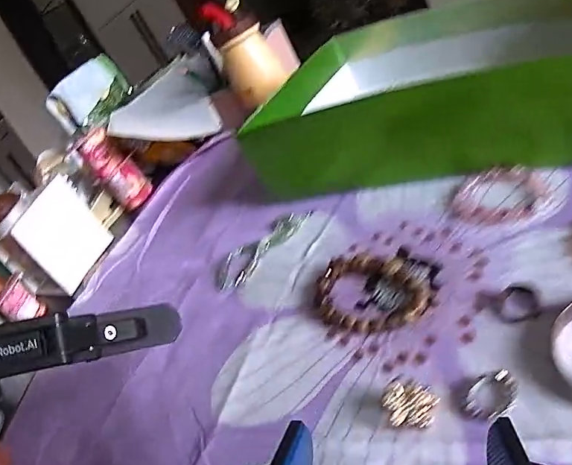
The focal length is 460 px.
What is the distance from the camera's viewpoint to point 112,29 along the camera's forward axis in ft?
9.316

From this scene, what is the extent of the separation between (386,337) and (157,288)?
0.788ft

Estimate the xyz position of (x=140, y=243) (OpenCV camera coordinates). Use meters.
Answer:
(-0.165, 0.007, 0.501)

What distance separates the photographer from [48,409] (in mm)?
363

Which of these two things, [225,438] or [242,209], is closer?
[225,438]

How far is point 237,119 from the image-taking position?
61.6 centimetres

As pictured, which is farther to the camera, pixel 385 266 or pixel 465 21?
pixel 465 21

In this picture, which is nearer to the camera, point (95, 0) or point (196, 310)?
point (196, 310)

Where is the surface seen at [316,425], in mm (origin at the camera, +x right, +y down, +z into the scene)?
(12, 90, 202)

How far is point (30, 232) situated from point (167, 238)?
0.198 m

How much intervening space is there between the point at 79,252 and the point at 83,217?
0.148 feet

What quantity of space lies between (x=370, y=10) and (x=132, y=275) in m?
1.885

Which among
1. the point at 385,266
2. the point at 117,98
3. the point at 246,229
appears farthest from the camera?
the point at 117,98

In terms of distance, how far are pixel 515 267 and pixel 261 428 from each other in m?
0.154

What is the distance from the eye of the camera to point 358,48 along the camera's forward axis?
46.5 centimetres

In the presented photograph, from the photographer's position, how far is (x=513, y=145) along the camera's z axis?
0.831 ft

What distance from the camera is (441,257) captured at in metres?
0.242

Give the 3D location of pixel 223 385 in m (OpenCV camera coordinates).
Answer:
(-0.039, 0.087, 0.258)

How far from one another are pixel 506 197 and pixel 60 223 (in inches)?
19.88

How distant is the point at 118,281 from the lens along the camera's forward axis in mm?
460

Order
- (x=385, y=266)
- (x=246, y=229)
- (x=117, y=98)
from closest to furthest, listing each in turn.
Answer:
1. (x=385, y=266)
2. (x=246, y=229)
3. (x=117, y=98)

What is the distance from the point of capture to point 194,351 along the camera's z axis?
29.9 centimetres

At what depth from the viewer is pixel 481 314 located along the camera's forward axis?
0.199 meters
